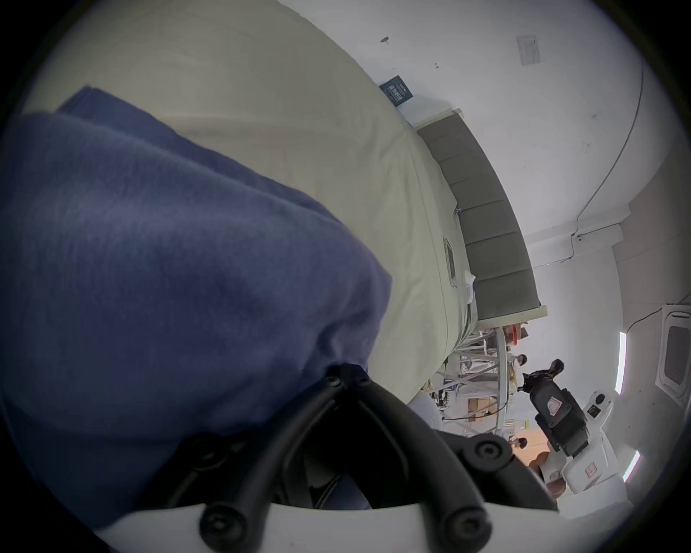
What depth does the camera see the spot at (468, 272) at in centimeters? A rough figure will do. 67 centimetres, roughly.
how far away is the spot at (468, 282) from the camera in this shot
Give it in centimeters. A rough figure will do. About 64 centimetres from the camera.
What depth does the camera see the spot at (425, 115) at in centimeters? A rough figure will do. About 95 centimetres.
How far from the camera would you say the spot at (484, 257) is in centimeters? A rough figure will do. I'd say 73 centimetres.
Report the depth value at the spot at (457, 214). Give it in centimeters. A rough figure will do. 81 centimetres, roughly.
